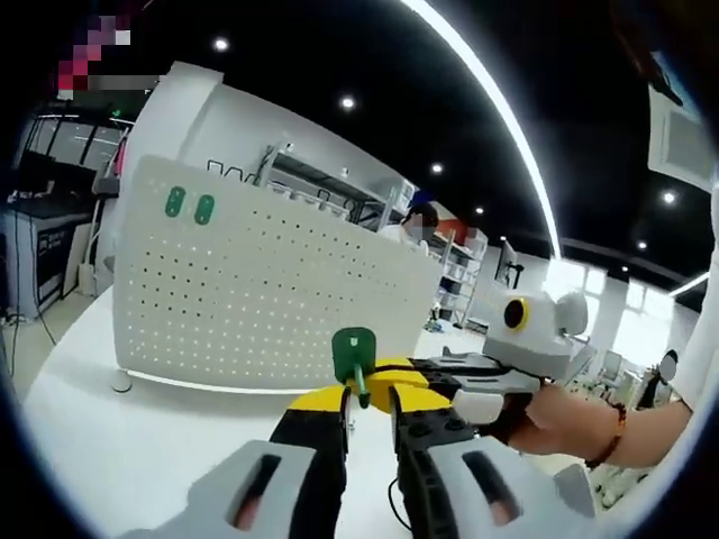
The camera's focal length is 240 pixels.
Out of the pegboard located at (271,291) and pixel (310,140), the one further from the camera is pixel (310,140).
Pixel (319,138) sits 2.70 meters from the camera.
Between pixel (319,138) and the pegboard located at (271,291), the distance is 2.97 meters.
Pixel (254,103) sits 2.06 meters from the camera.
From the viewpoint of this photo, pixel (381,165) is 3.39 meters away.
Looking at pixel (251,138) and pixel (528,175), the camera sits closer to pixel (251,138).
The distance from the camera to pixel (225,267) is 0.32 meters.
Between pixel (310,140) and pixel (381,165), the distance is 1.21 meters.
